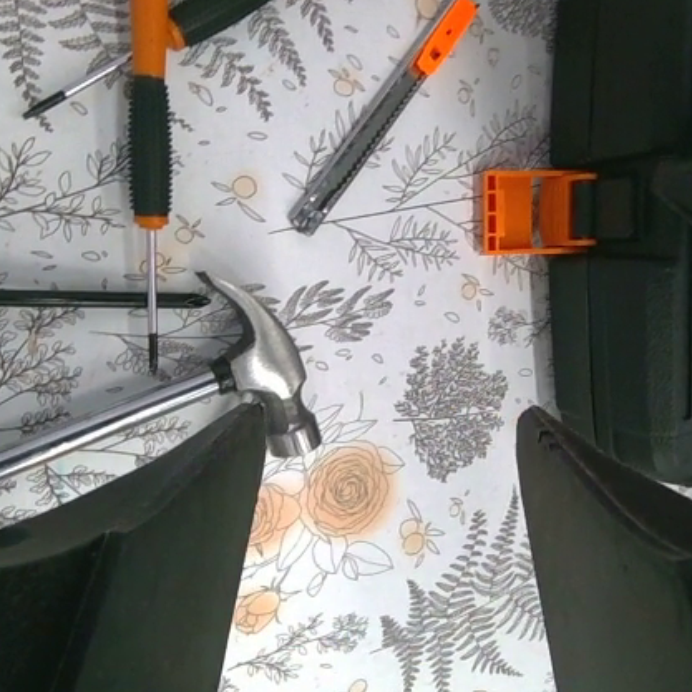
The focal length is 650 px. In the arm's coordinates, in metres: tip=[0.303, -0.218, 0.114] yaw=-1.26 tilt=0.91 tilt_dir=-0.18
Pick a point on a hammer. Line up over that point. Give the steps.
Hammer: at (259, 372)
Going straight down, the gripper lands at: (262, 369)
Gap right in the picture ≈ -0.001 m
Gap up in the picture ≈ -0.001 m
Picture right, in the arm's axes = (cos(yaw), sin(yaw)) = (cos(-1.26), sin(-1.26)) = (0.306, -0.952)
Picture up, in the arm's axes = (-sin(yaw), cos(yaw)) = (0.952, 0.306)
Move = gap right × picture right + gap up × picture up = -0.001 × (0.306, -0.952) + (-0.001) × (0.952, 0.306) = (-0.001, 0.001) m
Goal = tip + move = (0.303, -0.218) + (-0.001, 0.001) = (0.302, -0.217) m
Distance to move = √((-0.001)² + 0.001²) = 0.001 m
Already lined up (within 0.02 m)? 0.001 < 0.02, so yes
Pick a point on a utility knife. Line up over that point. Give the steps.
Utility knife: at (375, 115)
Going straight down, the gripper lands at: (262, 369)
Gap right in the picture ≈ 0.052 m
Gap up in the picture ≈ 0.094 m
Picture right, in the arm's axes = (cos(yaw), sin(yaw)) = (cos(-1.26), sin(-1.26)) = (0.306, -0.952)
Picture up, in the arm's axes = (-sin(yaw), cos(yaw)) = (0.952, 0.306)
Move = gap right × picture right + gap up × picture up = 0.052 × (0.306, -0.952) + 0.094 × (0.952, 0.306) = (0.105, -0.021) m
Goal = tip + move = (0.303, -0.218) + (0.105, -0.021) = (0.408, -0.239) m
Distance to move = √(0.105² + (-0.021)²) = 0.107 m
Already lined up (within 0.02 m)? 0.107 ≥ 0.02, so no
